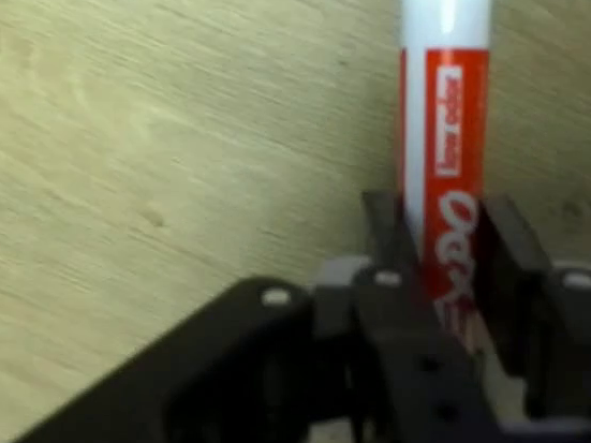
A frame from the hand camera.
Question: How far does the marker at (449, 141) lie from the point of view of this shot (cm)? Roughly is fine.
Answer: 16 cm

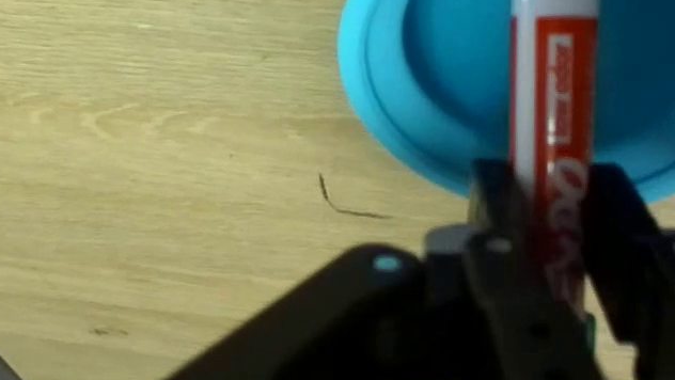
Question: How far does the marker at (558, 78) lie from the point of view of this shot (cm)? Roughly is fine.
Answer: 15 cm

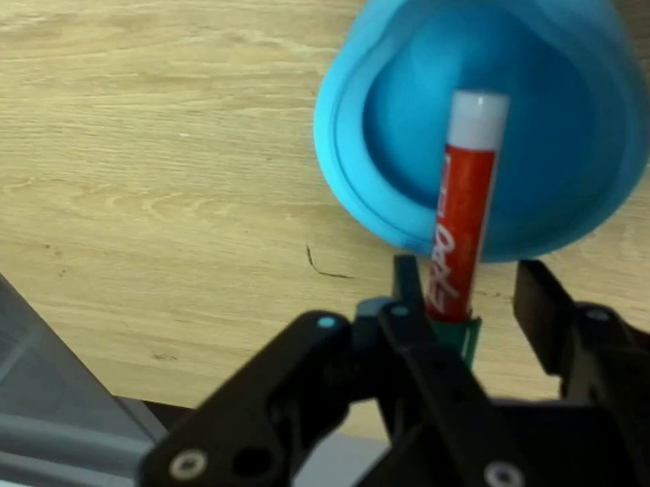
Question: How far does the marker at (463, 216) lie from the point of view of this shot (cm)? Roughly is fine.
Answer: 15 cm

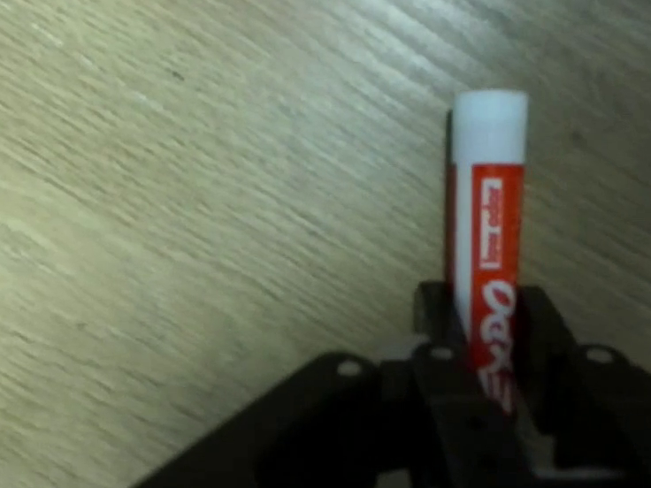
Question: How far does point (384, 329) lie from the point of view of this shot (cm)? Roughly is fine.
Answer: 18 cm

